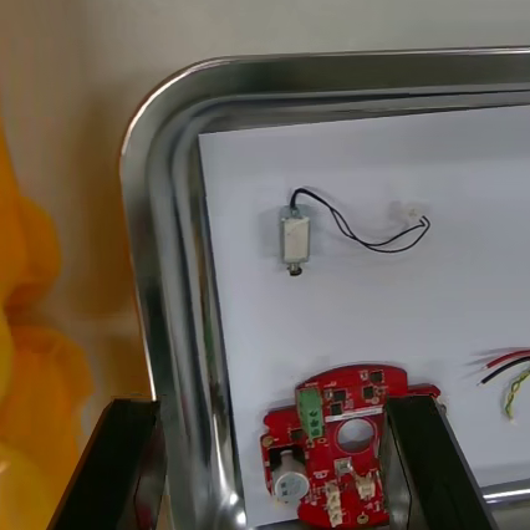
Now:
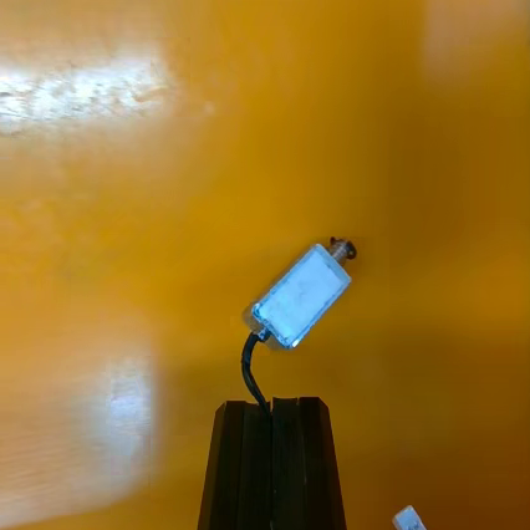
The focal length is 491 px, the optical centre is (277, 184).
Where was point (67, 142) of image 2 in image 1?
out of view
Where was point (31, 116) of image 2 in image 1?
out of view
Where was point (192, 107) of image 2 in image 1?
out of view
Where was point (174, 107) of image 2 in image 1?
out of view
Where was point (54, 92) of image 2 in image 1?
out of view
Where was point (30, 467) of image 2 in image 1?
out of view
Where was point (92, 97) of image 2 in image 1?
out of view
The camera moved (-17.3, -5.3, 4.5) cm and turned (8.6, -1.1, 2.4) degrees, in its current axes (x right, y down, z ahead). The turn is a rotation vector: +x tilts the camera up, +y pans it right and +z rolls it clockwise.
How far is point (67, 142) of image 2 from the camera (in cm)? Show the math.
Match in image 1: out of view, so can't triangulate
Depth by eye ≈ 10.8 cm
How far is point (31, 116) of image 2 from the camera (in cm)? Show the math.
Match in image 1: out of view, so can't triangulate
Depth by eye ≈ 10.6 cm
